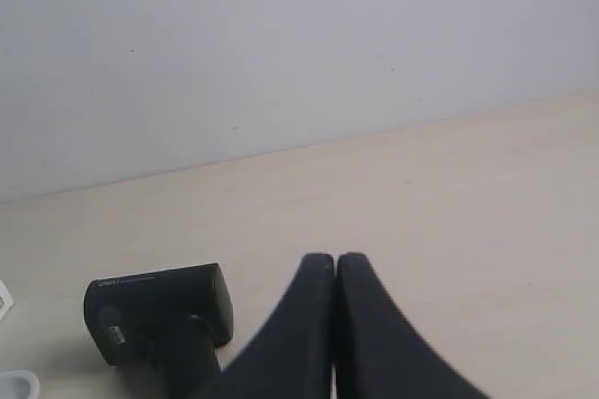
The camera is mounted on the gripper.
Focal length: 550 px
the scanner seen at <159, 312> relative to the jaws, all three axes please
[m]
0.121 to the left; 0.178 down; 0.227 forward
